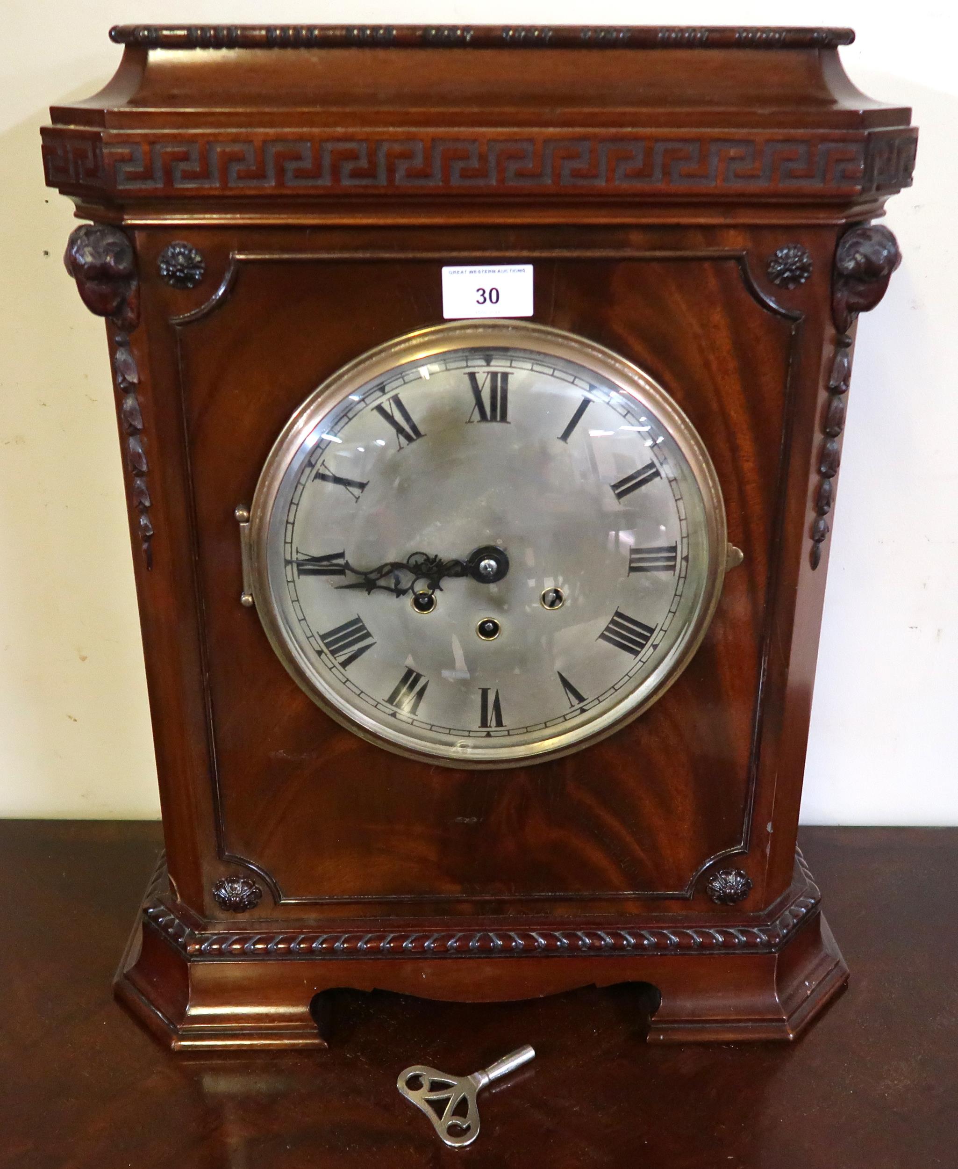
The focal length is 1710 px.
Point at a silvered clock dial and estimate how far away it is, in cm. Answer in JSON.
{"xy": [487, 543], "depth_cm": 74.1}
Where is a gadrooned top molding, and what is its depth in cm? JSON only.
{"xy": [461, 36], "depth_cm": 68.6}
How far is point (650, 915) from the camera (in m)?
0.815
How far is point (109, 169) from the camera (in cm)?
67.6
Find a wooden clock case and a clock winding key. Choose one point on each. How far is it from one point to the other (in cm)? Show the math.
Wooden clock case: pixel (345, 265), depth ≈ 70.3 cm
Clock winding key: pixel (456, 1094), depth ≈ 77.6 cm
Gap across the image ≈ 36.5 cm
Depth gap = 77.6 − 70.3 = 7.3 cm
Distance = √(gap across the image² + depth gap²) = √(36.5² + 7.3²) = 37.2 cm
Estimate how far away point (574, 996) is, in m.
0.847
